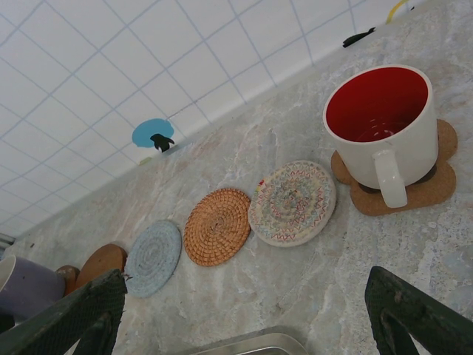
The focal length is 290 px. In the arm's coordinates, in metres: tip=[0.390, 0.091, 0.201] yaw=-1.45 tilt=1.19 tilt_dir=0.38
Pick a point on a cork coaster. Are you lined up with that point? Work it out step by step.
Cork coaster: at (436, 185)
Where the gripper would land if lowered vertically: (375, 350)
Offset right in the picture ≈ 0.086 m
Offset up in the picture ≈ 0.121 m
Picture right, in the arm's axes = (cos(yaw), sin(yaw)) = (cos(-1.45), sin(-1.45)) = (0.121, -0.993)
Picture up, in the arm's axes = (-sin(yaw), cos(yaw)) = (0.993, 0.121)
Move = offset right × picture right + offset up × picture up = 0.086 × (0.121, -0.993) + 0.121 × (0.993, 0.121) = (0.131, -0.071) m
New position = tip + move = (0.390, 0.091) + (0.131, -0.071) = (0.521, 0.020) m
Length of the move = √(0.131² + (-0.071)²) = 0.149 m
Lined up (within 0.02 m)? 0.149 ≥ 0.02, so no
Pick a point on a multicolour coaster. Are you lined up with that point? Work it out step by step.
Multicolour coaster: at (292, 204)
Where the gripper would land if lowered vertically: (375, 350)
Offset right in the picture ≈ -0.050 m
Offset up in the picture ≈ 0.145 m
Picture right, in the arm's axes = (cos(yaw), sin(yaw)) = (cos(-1.45), sin(-1.45)) = (0.121, -0.993)
Picture up, in the arm's axes = (-sin(yaw), cos(yaw)) = (0.993, 0.121)
Move = offset right × picture right + offset up × picture up = -0.050 × (0.121, -0.993) + 0.145 × (0.993, 0.121) = (0.138, 0.067) m
New position = tip + move = (0.390, 0.091) + (0.138, 0.067) = (0.528, 0.158) m
Length of the move = √(0.138² + 0.067²) = 0.153 m
Lined up (within 0.02 m)? 0.153 ≥ 0.02, so no
